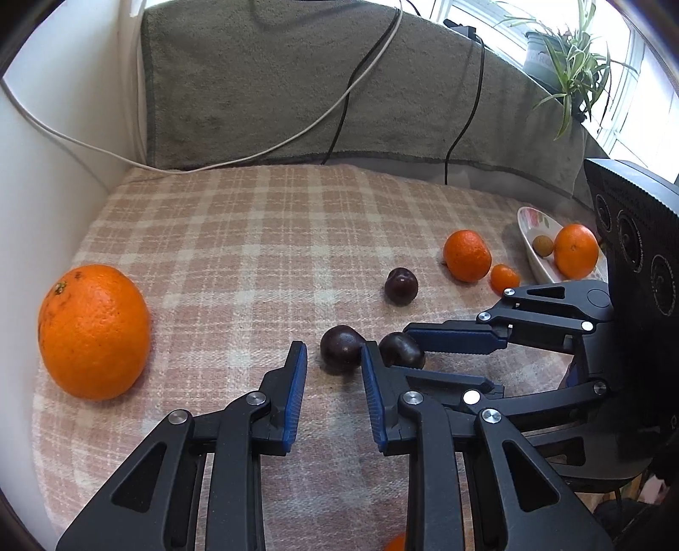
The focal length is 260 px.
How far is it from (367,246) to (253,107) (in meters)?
0.19

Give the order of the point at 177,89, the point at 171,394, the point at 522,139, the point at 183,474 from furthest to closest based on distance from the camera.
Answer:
1. the point at 522,139
2. the point at 177,89
3. the point at 171,394
4. the point at 183,474

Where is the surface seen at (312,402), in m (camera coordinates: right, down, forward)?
(-0.011, 0.060, 0.119)

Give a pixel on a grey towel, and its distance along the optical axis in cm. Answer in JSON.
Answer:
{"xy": [276, 85], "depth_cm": 19.8}

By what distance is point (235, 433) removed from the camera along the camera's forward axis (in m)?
0.06

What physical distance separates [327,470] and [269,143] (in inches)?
11.53

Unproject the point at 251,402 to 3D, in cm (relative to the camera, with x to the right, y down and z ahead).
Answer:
(-2.7, 3.9, 7.6)

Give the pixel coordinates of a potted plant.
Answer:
[569, 64]

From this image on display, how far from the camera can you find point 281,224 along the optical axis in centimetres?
19.3

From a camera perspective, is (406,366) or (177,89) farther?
(177,89)

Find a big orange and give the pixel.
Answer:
(93,331)

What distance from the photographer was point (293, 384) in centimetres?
8.8

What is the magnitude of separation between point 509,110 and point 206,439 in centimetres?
41.9

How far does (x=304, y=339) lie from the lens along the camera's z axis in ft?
0.46

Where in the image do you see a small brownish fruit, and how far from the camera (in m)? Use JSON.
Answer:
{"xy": [543, 246], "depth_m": 0.227}

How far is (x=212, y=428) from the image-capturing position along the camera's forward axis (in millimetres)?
66

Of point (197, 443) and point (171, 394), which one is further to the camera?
point (171, 394)

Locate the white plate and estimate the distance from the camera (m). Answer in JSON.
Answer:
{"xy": [531, 223], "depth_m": 0.245}

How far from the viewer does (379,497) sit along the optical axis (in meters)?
0.09

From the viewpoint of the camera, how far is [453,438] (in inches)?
2.55

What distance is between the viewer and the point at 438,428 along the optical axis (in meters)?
0.06

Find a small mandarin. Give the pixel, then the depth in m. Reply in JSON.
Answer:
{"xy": [505, 279], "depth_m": 0.182}

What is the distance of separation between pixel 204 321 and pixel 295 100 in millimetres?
224
